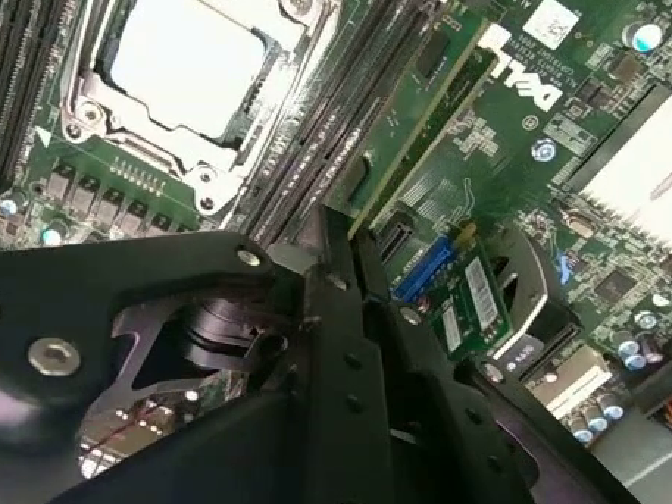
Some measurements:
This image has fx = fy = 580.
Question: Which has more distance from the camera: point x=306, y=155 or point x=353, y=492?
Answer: point x=306, y=155

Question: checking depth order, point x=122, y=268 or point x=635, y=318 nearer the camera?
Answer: point x=122, y=268

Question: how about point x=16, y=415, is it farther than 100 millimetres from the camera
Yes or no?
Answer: no

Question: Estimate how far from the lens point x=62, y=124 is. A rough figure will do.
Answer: ~210 millimetres

